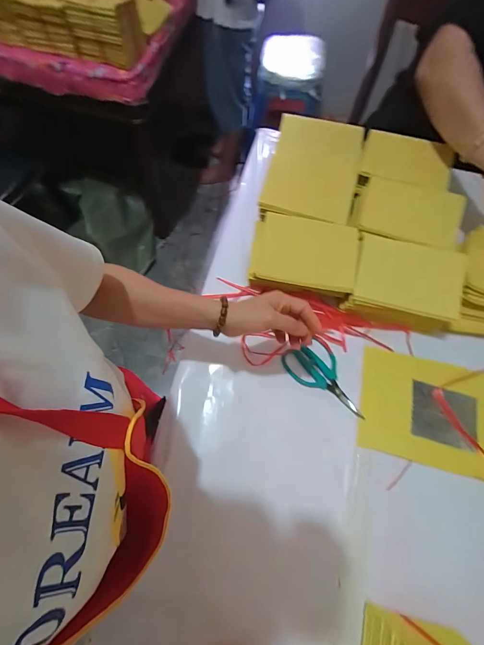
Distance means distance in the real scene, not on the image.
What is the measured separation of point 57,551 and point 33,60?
4.289 feet

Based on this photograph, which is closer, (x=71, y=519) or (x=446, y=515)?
(x=71, y=519)

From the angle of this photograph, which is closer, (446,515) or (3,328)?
(3,328)

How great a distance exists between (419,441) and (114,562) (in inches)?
17.70

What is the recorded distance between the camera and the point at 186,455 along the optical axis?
18.29 inches

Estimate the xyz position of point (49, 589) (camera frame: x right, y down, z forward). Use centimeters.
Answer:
(-11.7, 16.2, 17.6)

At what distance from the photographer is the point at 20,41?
0.890 metres

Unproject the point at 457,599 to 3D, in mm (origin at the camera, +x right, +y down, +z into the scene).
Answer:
(292, 381, 445)

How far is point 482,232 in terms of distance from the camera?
556 mm

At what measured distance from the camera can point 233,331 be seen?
1.297 feet

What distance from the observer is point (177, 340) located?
143.6 centimetres

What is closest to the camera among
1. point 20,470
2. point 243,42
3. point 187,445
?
point 20,470

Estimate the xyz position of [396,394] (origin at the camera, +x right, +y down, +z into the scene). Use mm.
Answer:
(248, 117, 519)

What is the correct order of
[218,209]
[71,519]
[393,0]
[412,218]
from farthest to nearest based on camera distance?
[218,209], [393,0], [412,218], [71,519]

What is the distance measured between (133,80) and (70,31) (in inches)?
8.15

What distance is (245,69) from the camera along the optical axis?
51.90 inches

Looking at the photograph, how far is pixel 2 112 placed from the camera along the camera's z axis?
1.145 meters

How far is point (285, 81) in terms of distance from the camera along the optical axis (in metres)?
1.385

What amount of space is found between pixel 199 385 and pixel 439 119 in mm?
739

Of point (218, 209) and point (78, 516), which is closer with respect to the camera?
point (78, 516)

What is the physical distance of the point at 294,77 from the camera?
136.5cm

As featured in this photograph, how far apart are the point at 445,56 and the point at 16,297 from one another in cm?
77.9

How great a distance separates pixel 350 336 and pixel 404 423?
15.8 cm
